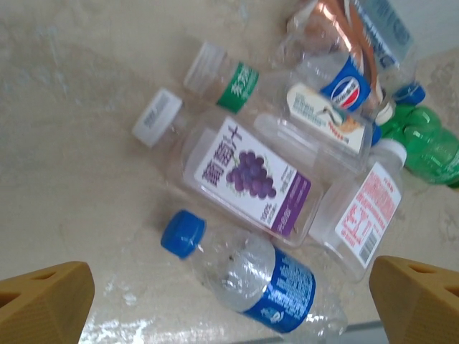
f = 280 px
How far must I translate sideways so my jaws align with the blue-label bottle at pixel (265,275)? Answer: Right by 1.0 in.
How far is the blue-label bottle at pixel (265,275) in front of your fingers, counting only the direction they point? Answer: Around 2.7 in.
